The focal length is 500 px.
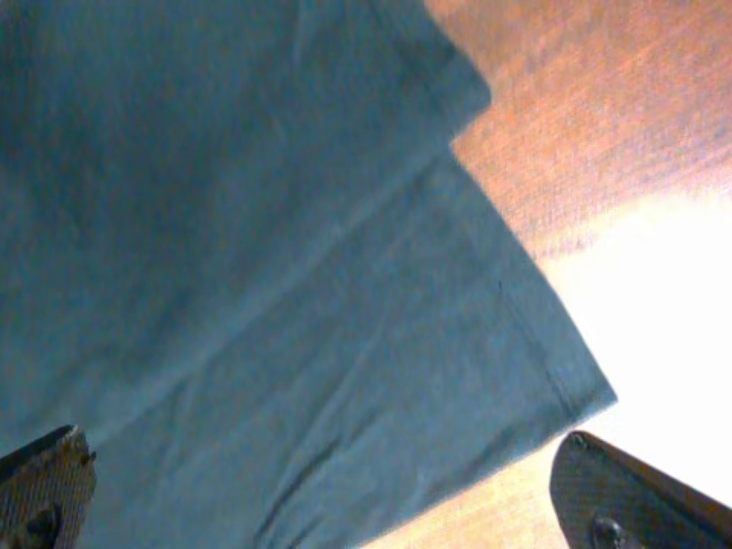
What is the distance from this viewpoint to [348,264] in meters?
0.27

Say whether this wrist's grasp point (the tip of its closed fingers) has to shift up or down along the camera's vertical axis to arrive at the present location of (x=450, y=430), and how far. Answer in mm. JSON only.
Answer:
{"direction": "down", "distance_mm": 52}

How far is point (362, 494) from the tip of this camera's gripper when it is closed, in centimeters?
21.5

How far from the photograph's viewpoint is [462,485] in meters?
0.28

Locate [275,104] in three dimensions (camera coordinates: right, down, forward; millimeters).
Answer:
(-51, -94, 271)

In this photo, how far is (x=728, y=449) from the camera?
26.8 cm

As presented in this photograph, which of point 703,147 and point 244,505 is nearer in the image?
point 703,147

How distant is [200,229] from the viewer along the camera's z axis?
282mm

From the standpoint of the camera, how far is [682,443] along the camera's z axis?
0.885 feet

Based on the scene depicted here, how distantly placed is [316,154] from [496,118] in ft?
0.31

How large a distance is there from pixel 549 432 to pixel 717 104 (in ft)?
0.59

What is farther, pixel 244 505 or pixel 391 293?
pixel 244 505

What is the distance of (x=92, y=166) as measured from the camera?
28.3cm

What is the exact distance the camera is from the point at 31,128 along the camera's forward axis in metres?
0.28

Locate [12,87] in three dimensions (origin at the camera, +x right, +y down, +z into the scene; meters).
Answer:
(-0.214, -0.114, 0.279)

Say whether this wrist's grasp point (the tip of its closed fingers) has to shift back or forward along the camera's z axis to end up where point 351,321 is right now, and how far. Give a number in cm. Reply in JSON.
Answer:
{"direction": "forward", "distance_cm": 18.2}

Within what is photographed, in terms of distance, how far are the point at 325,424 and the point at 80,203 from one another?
0.20m

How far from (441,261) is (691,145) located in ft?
0.43

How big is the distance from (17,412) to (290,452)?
188 mm

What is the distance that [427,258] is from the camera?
0.27 metres

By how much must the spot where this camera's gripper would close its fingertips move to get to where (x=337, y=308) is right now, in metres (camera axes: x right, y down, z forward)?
(-0.007, -0.015, 0.182)

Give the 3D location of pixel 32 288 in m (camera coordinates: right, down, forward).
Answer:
(-0.212, 0.009, 0.296)

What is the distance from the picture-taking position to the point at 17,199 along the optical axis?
290 mm

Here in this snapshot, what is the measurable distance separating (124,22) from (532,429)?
0.32m
